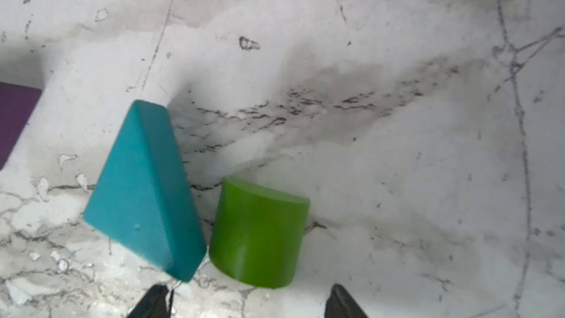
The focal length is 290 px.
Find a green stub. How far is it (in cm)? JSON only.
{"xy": [263, 216], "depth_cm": 10.3}
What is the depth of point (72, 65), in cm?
12.8
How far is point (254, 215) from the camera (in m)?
0.104
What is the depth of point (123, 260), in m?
0.127
